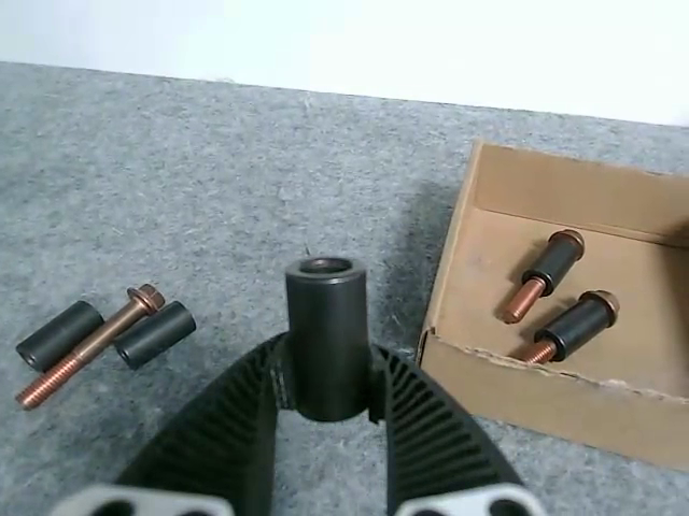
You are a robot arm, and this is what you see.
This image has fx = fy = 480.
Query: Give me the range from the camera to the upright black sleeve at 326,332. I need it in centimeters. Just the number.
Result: 11.3
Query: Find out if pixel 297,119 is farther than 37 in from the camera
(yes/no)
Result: no
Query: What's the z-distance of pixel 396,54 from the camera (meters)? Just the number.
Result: 0.411
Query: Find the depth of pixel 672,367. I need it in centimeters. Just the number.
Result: 23.2
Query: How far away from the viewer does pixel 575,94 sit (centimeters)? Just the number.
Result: 41.2
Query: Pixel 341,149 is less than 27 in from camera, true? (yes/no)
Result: yes
